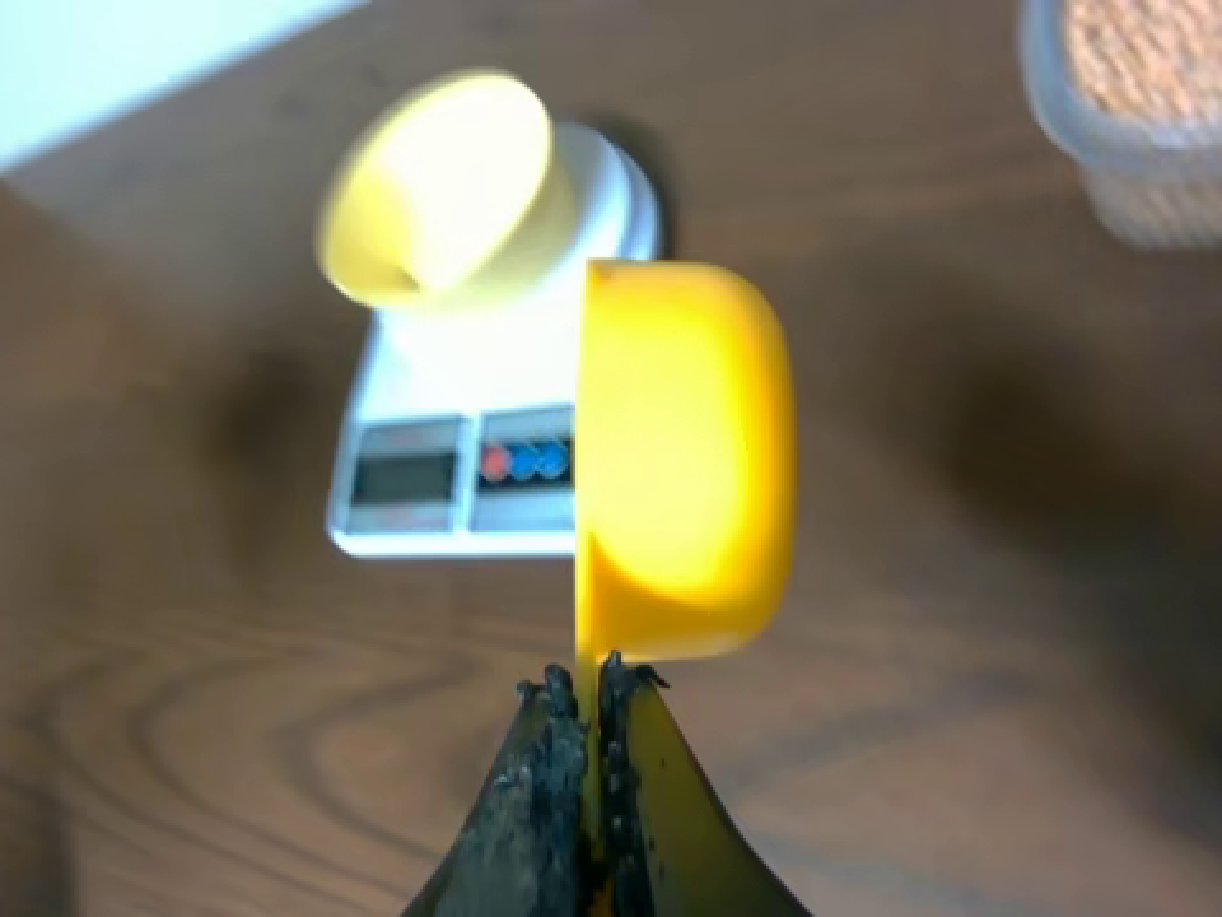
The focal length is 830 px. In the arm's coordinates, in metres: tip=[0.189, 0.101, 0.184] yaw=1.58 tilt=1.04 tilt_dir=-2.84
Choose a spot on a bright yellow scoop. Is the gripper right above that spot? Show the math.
Bright yellow scoop: pixel (683, 459)
Going straight down, the gripper lands at: (862, 877)
Gap right in the image ≈ 0.017 m (measured parallel to the ground, though from here the point appears left of the landing spot)
Gap up in the image ≈ 0.033 m
Image right, in the arm's axes = (cos(yaw), sin(yaw)) = (cos(1.58), sin(1.58)) = (-0.009, 1.000)
Image up, in the arm's axes = (-sin(yaw), cos(yaw)) = (-1.000, -0.009)
Move = gap right · image right + gap up · image up = 0.017 · (-0.009, 1.000) + 0.033 · (-1.000, -0.009) = (-0.033, 0.017) m
New position = tip + move = (0.189, 0.101) + (-0.033, 0.017) = (0.156, 0.118) m
Distance to move = √((-0.033)² + 0.017²) = 0.037 m
Lined up (within 0.02 m)? 0.037 ≥ 0.02, so no
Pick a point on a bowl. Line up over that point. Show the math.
Bowl: pixel (444, 189)
Going straight down, the gripper lands at: (862, 877)
Gap right in the image ≈ -0.135 m
Gap up in the image ≈ 0.300 m
Image right, in the arm's axes = (cos(yaw), sin(yaw)) = (cos(1.58), sin(1.58)) = (-0.009, 1.000)
Image up, in the arm's axes = (-sin(yaw), cos(yaw)) = (-1.000, -0.009)
Move = gap right · image right + gap up · image up = -0.135 · (-0.009, 1.000) + 0.300 · (-1.000, -0.009) = (-0.299, -0.138) m
New position = tip + move = (0.189, 0.101) + (-0.299, -0.138) = (-0.110, -0.037) m
Distance to move = √((-0.299)² + (-0.138)²) = 0.329 m
Already lined up (within 0.02 m)? 0.329 ≥ 0.02, so no
